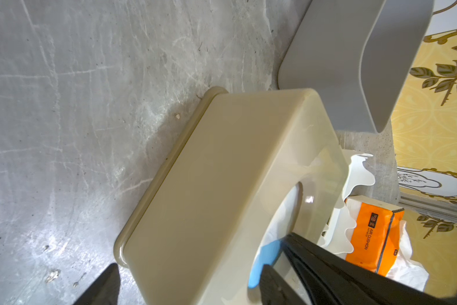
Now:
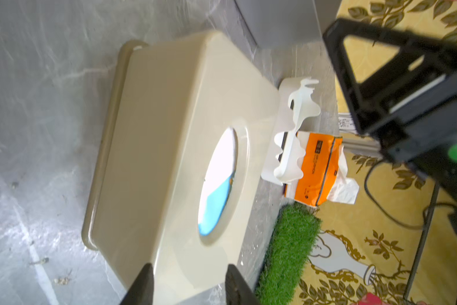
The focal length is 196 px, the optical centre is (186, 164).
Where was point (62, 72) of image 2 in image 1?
[123, 187]
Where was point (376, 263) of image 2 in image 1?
out of view
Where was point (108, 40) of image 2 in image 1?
[163, 154]
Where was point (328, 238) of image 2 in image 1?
out of view
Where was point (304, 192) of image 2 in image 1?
hidden
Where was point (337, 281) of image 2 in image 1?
out of view
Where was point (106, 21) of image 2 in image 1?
[163, 139]
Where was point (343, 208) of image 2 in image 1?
hidden
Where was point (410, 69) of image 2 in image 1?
moved
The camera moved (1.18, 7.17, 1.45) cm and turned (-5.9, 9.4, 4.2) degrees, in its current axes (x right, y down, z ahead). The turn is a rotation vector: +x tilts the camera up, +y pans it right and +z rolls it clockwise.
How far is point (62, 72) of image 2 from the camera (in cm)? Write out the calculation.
Match in image 1: (123, 187)
Lens distortion: small, but non-square pixels can throw off triangulation
Depth by eye: about 14.8 cm
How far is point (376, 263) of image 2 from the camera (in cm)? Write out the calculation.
Match in image 1: out of view, so can't triangulate
Depth by eye: about 64.1 cm
